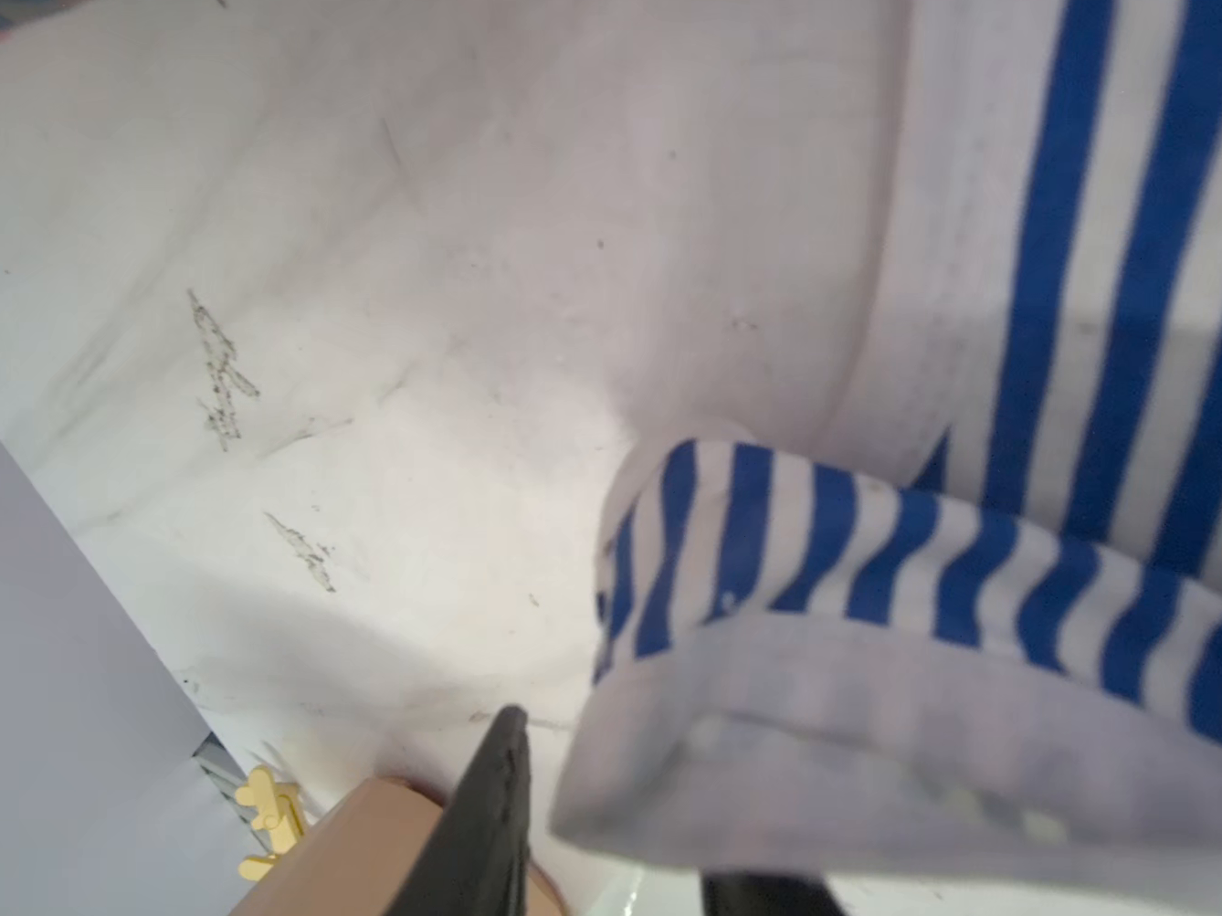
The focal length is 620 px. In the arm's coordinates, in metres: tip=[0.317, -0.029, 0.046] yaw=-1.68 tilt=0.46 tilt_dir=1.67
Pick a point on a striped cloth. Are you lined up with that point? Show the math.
Striped cloth: at (1153, 522)
Where the gripper would land: (682, 601)
Error right in the image ≈ 0.058 m
Error up in the image ≈ 0.042 m
Image right, in the arm's axes = (cos(yaw), sin(yaw)) = (cos(-1.68), sin(-1.68)) = (-0.109, -0.994)
Image up, in the arm's axes = (-sin(yaw), cos(yaw)) = (0.994, -0.109)
Move = error right × image right + error up × image up = 0.058 × (-0.109, -0.994) + 0.042 × (0.994, -0.109) = (0.035, -0.062) m
Target = tip + move = (0.317, -0.029) + (0.035, -0.062) = (0.352, -0.091) m
Length of the move = √(0.035² + (-0.062)²) = 0.071 m
Lined up (within 0.02 m)? 0.071 ≥ 0.02, so no
